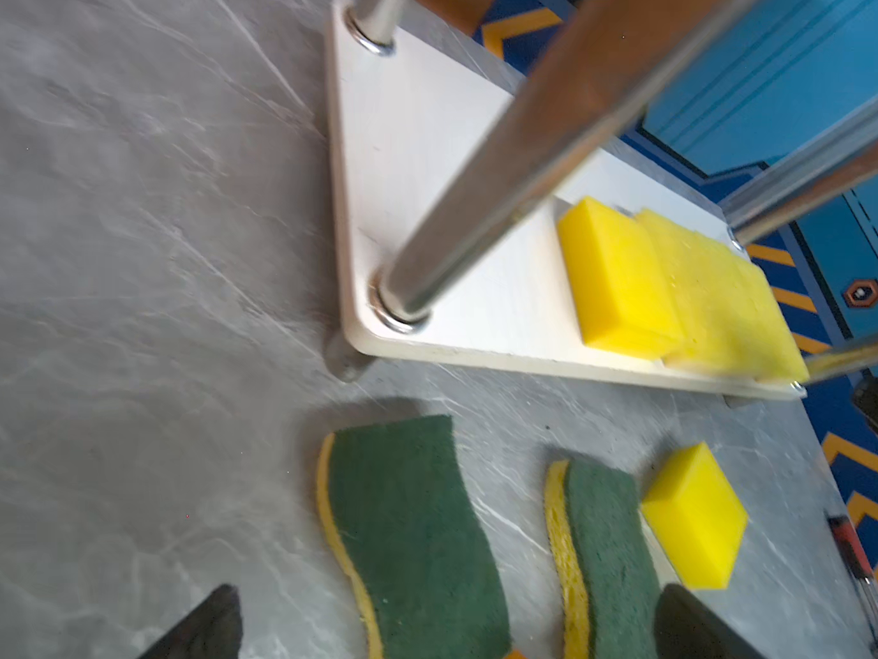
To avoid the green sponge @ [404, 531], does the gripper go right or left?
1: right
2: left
1

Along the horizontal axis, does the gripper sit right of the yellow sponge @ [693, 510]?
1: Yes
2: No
2

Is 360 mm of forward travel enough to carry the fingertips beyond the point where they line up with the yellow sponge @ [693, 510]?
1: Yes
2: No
1

